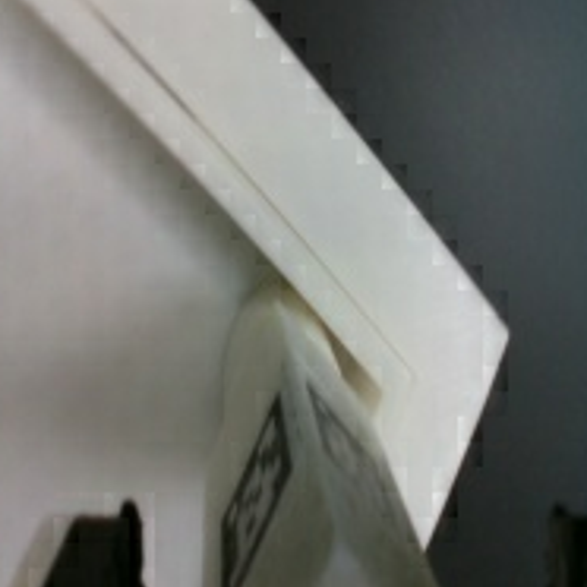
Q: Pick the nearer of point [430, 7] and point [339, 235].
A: point [339, 235]
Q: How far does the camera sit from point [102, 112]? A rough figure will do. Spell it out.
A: fourteen centimetres
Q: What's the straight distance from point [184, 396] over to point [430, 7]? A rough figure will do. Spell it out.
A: ten centimetres
